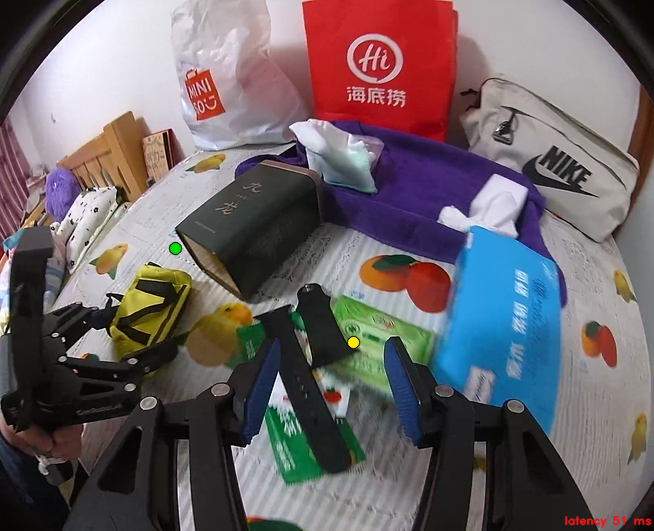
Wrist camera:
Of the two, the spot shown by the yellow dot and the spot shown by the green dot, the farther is the spot shown by the green dot.
